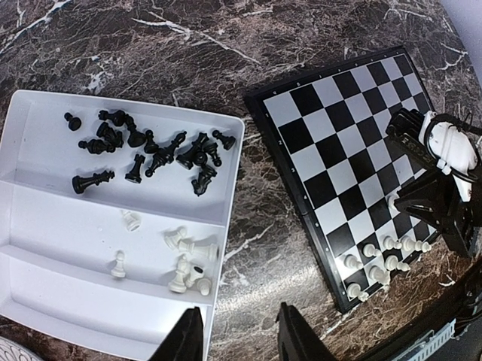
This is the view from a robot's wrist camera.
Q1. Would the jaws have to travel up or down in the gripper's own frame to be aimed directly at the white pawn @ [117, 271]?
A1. down

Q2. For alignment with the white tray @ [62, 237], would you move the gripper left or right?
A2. left

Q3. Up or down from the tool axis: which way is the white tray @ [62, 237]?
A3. down

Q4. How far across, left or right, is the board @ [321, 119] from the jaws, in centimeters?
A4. right: 9.4

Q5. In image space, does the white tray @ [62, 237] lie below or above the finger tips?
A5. above

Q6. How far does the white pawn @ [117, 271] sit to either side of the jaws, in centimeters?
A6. left: 12.3

